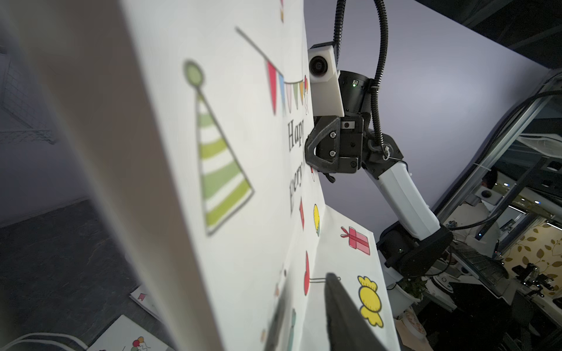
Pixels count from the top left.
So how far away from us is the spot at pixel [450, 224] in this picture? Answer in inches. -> 25.9 inches.
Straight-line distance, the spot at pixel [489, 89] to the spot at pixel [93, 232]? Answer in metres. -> 1.182 metres.
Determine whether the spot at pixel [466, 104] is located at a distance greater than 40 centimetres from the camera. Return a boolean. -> True
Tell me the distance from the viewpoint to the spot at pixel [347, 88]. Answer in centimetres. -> 27.2 centimetres.
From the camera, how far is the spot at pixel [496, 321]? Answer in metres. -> 1.326 metres.
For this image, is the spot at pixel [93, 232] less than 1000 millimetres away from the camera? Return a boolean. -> True
